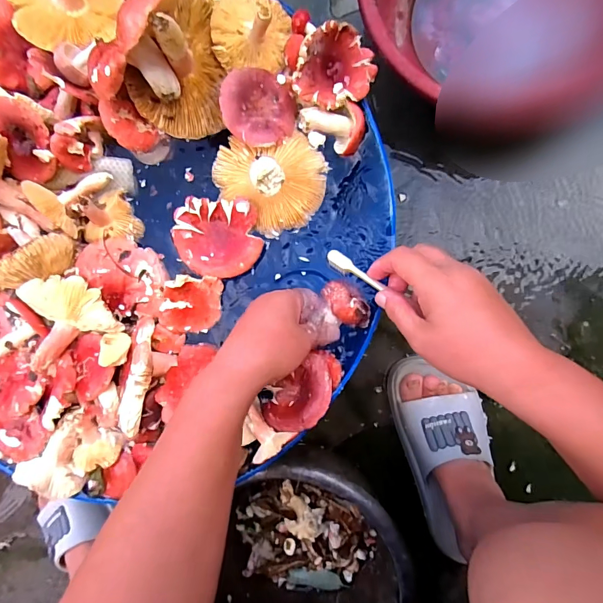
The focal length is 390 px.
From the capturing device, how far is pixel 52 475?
16.16 inches

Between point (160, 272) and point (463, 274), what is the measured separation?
28.9 cm

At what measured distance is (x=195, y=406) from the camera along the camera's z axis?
0.940 feet

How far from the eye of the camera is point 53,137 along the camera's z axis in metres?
0.385

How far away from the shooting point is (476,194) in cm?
55.1

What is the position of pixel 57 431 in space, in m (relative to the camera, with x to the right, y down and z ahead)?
(-0.258, 0.137, 0.411)

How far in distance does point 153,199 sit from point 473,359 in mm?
338

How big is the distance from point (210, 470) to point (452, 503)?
327 mm

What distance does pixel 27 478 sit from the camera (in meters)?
0.402

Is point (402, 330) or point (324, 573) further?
point (324, 573)

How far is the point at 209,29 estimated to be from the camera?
0.364 m

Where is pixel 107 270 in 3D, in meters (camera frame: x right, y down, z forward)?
(-0.196, -0.032, 0.394)

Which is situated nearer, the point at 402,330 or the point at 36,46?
the point at 402,330

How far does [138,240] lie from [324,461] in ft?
1.164

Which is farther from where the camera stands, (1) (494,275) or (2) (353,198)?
(1) (494,275)

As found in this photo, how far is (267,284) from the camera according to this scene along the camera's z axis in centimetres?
39.1

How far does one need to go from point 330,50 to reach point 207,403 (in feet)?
1.073

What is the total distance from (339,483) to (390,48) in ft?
1.647

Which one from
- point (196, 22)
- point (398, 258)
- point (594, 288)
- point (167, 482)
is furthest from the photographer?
point (594, 288)

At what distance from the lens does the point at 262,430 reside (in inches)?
15.01

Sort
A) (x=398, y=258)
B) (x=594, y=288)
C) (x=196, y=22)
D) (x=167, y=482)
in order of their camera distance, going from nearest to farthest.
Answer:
(x=167, y=482) → (x=398, y=258) → (x=196, y=22) → (x=594, y=288)

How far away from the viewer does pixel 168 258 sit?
40.5cm

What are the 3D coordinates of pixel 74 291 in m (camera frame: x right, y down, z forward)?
(-0.227, -0.010, 0.390)
